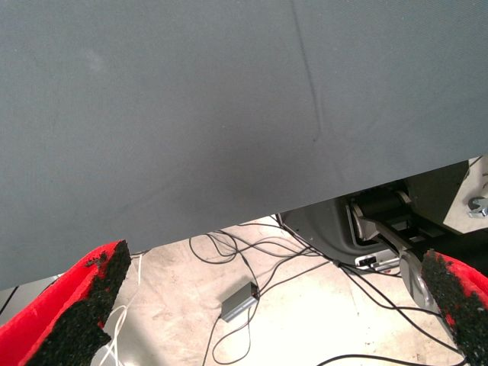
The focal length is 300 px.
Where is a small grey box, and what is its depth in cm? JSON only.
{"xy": [246, 296], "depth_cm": 160.0}
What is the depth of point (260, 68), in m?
0.262
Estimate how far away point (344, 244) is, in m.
1.089
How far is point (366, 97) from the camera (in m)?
0.276
